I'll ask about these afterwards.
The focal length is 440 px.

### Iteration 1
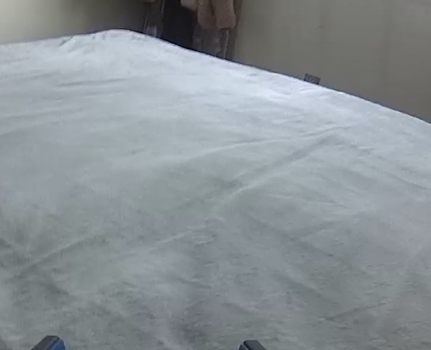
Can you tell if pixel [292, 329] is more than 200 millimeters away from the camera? Yes

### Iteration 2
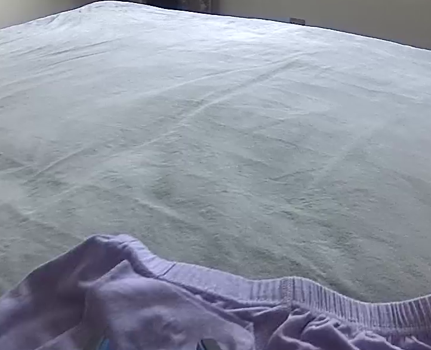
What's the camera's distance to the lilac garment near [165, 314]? Approximately 211 millimeters.
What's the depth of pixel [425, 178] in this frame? I'd estimate 382 millimeters.
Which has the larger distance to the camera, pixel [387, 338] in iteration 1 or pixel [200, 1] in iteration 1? Pixel [200, 1] in iteration 1, it's more distant.
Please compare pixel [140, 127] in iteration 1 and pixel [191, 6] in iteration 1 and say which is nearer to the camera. The closer one is pixel [140, 127] in iteration 1.

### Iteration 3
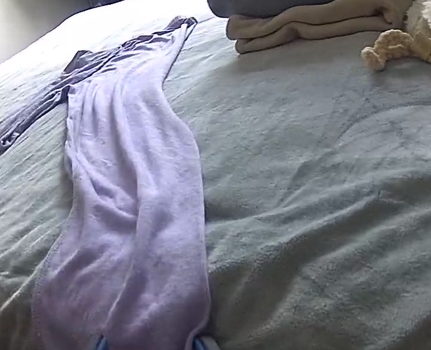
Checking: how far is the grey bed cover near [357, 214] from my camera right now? Close to 166 millimeters.
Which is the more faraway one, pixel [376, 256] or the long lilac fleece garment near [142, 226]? Probably the long lilac fleece garment near [142, 226].
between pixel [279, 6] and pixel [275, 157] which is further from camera The farther one is pixel [279, 6].

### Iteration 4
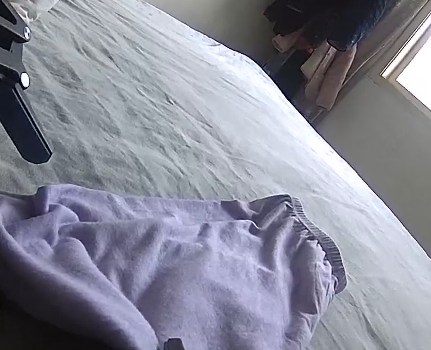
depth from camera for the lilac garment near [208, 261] It's roughly 269 millimeters from the lens.
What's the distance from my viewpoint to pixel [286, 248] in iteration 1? It's about 348 millimeters away.

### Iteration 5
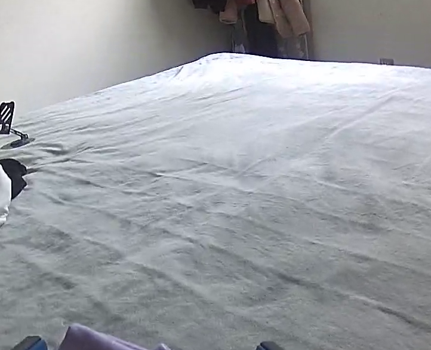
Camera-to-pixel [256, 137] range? Looks like 742 millimeters.
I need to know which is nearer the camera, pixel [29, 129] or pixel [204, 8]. The nearer one is pixel [29, 129].
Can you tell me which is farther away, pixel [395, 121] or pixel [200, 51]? Pixel [200, 51], it's more distant.
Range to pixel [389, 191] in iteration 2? Depth: 356 millimeters.
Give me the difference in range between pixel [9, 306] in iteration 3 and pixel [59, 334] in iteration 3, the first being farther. Pixel [9, 306] in iteration 3 is farther by 32 millimeters.
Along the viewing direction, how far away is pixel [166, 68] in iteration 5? It's about 2545 millimeters away.
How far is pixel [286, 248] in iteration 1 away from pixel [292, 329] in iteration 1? 97 millimeters or so.
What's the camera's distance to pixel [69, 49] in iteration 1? Looks like 1181 millimeters.
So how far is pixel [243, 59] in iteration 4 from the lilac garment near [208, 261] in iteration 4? Straight line: 1641 millimeters.
